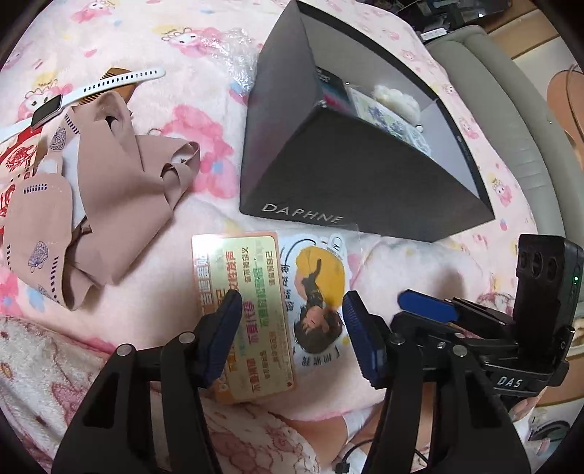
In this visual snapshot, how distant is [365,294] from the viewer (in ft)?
0.56

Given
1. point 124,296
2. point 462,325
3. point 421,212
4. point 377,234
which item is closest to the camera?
point 124,296

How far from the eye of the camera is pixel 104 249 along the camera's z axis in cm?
9.6

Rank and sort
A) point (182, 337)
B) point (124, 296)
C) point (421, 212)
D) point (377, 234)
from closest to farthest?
1. point (182, 337)
2. point (124, 296)
3. point (421, 212)
4. point (377, 234)

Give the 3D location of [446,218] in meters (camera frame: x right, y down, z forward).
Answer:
(0.176, -0.023, 0.208)

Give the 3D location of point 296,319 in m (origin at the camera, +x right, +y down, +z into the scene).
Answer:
(0.004, 0.054, 0.142)

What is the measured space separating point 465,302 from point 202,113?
295 millimetres

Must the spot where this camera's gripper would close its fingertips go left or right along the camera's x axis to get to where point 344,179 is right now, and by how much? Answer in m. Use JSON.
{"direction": "right", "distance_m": 0.035}

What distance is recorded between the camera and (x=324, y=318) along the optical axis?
15.0cm

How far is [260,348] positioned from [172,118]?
0.622 ft

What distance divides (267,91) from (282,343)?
0.594 feet

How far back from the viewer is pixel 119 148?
0.10m

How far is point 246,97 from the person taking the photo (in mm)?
195

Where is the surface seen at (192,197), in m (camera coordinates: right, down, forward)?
(-0.070, -0.029, 0.147)

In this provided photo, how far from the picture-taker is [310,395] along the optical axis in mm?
137

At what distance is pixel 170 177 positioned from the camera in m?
0.13

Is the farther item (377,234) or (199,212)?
(377,234)

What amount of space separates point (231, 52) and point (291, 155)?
21.4 centimetres

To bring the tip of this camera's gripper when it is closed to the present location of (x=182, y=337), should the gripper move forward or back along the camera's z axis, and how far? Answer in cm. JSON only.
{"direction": "back", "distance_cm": 5.6}

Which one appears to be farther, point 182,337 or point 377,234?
point 377,234

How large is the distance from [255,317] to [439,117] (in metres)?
0.41

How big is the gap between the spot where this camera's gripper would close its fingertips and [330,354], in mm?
59

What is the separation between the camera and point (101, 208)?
0.09m

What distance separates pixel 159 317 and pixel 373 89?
0.39 metres

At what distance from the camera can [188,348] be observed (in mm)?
70

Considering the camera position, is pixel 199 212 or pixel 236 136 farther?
pixel 236 136

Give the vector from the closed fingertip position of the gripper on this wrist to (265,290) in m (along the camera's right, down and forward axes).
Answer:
(-0.016, -0.002, 0.008)
